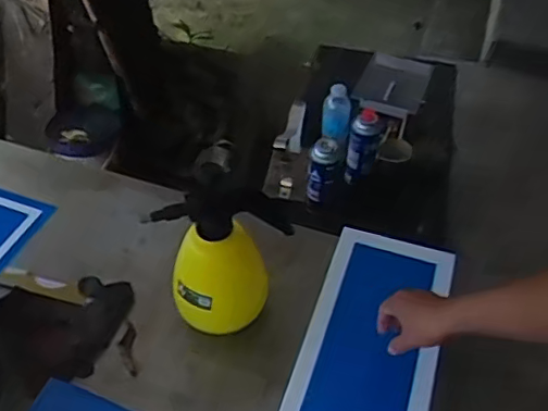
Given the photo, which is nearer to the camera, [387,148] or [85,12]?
[387,148]

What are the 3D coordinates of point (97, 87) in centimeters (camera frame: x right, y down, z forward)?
(-53.2, -35.6, 186.2)

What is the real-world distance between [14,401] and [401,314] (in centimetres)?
55.7

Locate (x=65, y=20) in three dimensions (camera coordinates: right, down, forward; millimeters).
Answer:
(-591, -527, 1760)

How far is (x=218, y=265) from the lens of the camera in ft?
2.709

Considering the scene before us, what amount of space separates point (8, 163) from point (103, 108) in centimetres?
80.8

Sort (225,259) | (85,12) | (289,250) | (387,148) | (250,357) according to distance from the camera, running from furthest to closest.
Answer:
(85,12) > (387,148) > (289,250) > (250,357) > (225,259)

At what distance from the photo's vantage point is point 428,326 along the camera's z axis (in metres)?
0.729

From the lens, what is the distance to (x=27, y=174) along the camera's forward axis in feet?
3.667

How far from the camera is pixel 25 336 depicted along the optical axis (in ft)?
2.995

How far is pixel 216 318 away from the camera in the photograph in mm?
867

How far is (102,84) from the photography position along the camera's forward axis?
6.120 ft

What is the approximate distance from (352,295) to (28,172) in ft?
2.032

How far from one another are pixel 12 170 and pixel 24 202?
239 millimetres

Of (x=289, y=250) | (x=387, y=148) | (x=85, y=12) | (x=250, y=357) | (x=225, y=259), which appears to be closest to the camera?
(x=225, y=259)

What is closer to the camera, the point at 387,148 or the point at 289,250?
the point at 289,250

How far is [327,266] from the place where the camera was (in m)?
1.015

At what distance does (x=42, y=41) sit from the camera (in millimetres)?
1773

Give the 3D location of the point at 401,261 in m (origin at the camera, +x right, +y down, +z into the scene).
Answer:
(0.223, 0.098, 1.053)

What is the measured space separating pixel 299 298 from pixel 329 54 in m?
0.990

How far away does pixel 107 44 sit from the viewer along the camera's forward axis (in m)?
1.833

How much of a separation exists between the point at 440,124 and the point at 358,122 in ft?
0.984

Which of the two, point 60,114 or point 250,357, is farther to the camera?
point 60,114
